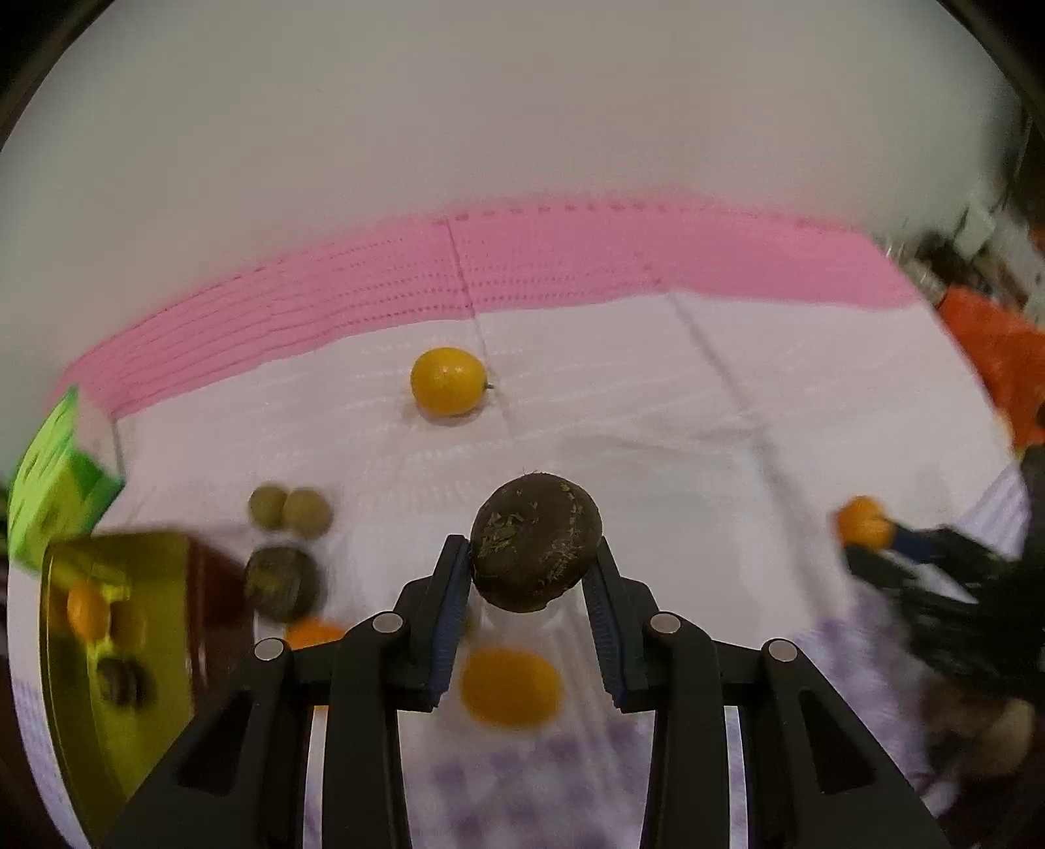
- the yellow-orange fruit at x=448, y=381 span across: 40 millimetres
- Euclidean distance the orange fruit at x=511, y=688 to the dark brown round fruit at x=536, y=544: 62 millimetres
